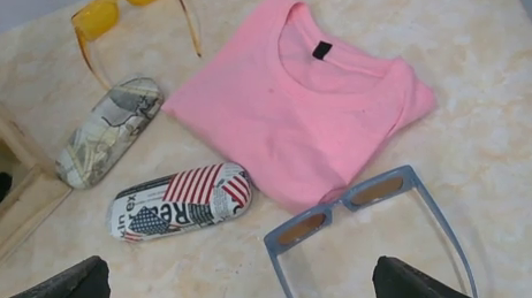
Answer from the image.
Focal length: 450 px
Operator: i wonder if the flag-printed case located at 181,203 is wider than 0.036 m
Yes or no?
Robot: Yes
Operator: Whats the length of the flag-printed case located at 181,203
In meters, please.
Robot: Roughly 0.16 m at its longest.
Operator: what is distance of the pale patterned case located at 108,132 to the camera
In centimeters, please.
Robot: It's about 52 cm away.
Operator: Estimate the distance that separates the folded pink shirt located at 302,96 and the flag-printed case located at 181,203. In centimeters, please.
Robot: Around 17 cm, point to point.
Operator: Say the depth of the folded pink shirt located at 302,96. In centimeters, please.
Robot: About 47 cm from the camera.
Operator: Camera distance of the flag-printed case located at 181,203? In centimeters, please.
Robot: Roughly 45 cm from the viewpoint.
